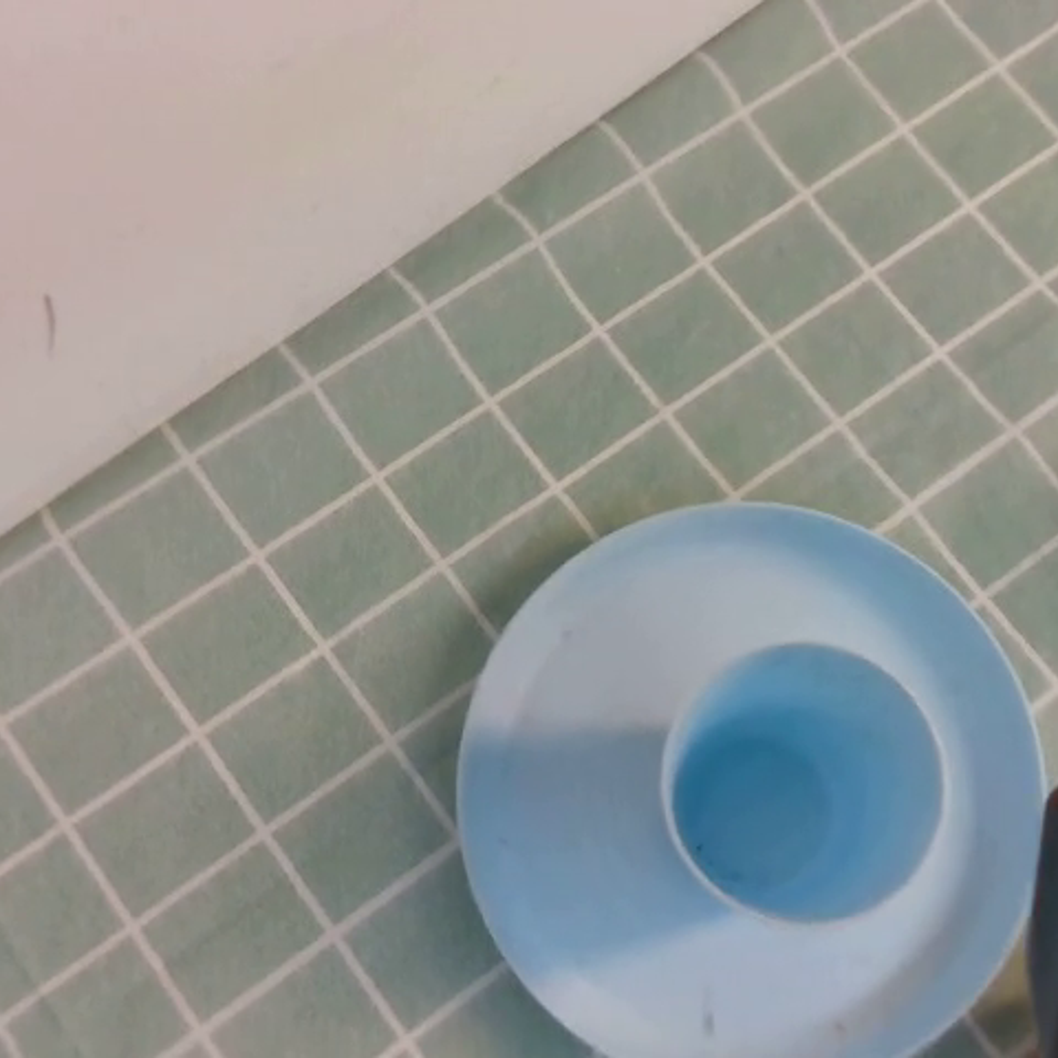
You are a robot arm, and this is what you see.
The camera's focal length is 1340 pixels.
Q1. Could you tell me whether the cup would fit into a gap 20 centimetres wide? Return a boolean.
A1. True

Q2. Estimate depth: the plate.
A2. About 47.5 centimetres

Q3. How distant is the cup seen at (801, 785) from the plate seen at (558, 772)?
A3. About 8.5 centimetres

